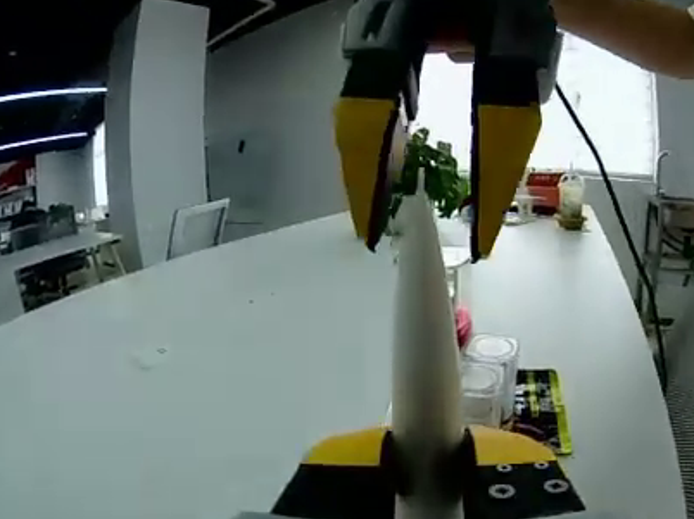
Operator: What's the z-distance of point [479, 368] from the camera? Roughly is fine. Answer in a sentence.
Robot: Seen from the camera, point [479, 368] lies at a depth of 16 centimetres.
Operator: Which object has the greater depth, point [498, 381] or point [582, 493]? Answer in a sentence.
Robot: As for point [498, 381] and point [582, 493], the farther away is point [582, 493].
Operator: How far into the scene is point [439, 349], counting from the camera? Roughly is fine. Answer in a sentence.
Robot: In camera coordinates, point [439, 349] has a depth of 10 centimetres.
